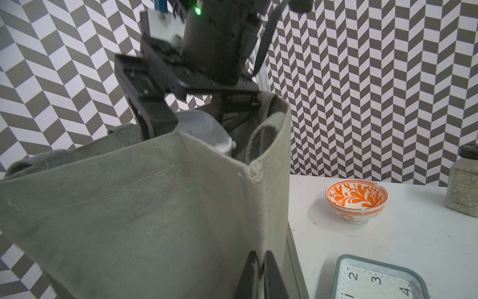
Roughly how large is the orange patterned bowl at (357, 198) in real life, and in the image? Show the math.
True span ~ 10.3 cm
Edge pixels: (346, 179), (370, 218)
Span in the image = sqrt((370 - 346)**2 + (218 - 179)**2) = 46 px
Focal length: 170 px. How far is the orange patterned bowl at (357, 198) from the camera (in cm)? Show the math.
Depth = focal length * true span / span in the image = 170 * 10.3 / 46 = 38.1 cm
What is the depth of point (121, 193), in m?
0.115
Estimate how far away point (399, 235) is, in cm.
29.5
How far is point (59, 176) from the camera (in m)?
0.095
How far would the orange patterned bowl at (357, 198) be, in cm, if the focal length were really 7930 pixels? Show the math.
Depth = focal length * true span / span in the image = 7930 * 10.3 / 46 = 1775.6 cm
